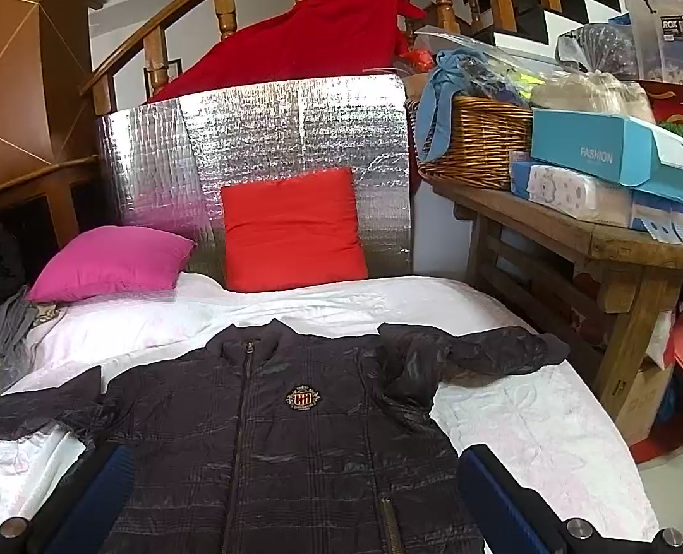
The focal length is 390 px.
3D dist the point at <601, 509> to the point at <294, 337>	57 cm
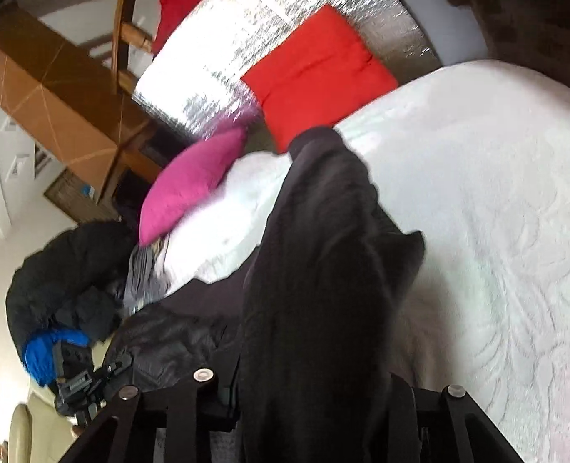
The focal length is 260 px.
3D dist the point at <315, 71> to the point at <185, 200>	49 cm
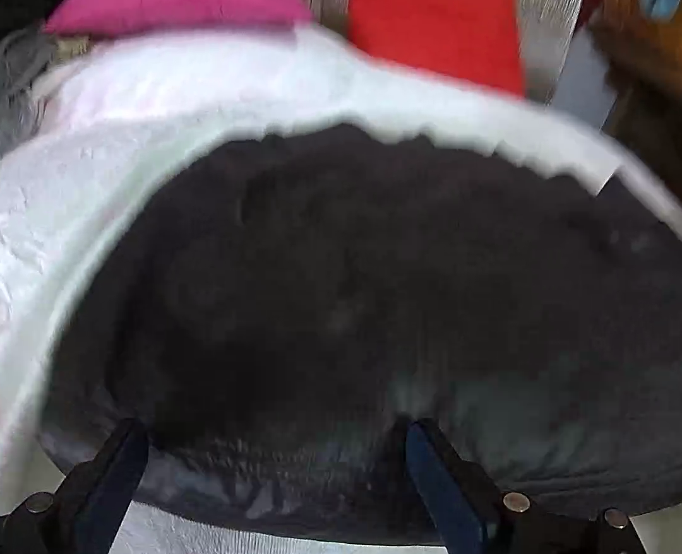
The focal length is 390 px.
3D dist the point at <256, 288> to the point at <451, 245>	9 cm
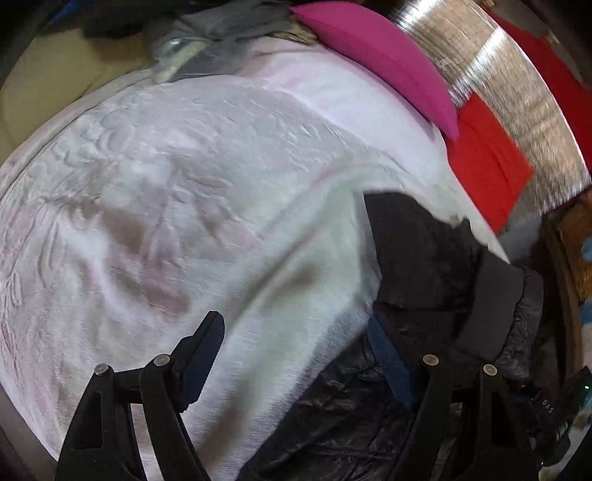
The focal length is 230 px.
3D dist the point at <161, 238> to the point at <340, 423>	19 cm
